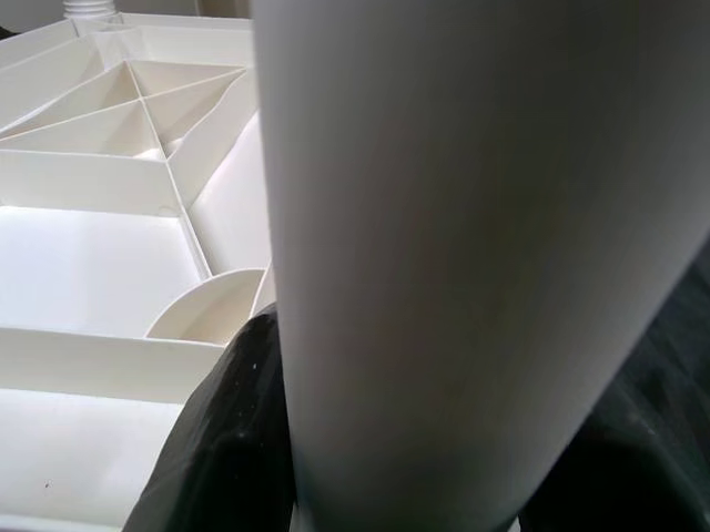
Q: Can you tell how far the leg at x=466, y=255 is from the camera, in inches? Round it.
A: 2 inches
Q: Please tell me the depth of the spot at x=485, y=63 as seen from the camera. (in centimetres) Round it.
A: 4 centimetres
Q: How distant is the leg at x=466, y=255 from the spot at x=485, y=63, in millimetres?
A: 19 millimetres
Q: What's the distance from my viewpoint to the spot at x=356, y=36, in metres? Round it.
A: 0.04 metres
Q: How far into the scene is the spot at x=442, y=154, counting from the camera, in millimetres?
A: 44 millimetres
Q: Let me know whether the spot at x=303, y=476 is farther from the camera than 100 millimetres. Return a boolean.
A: false
